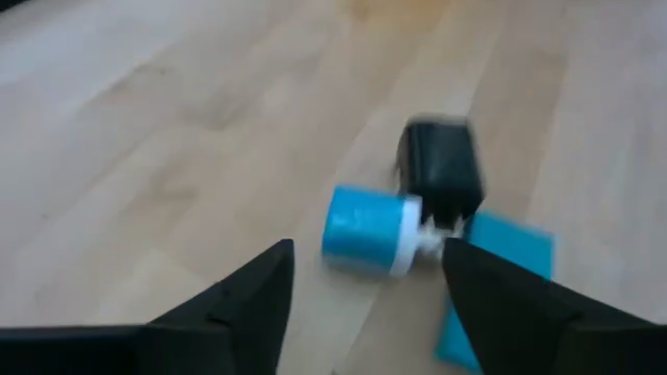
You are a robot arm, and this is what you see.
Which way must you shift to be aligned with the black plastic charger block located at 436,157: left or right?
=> I'm going with right.
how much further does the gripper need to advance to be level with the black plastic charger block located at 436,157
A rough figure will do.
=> The black plastic charger block located at 436,157: 4 centimeters.
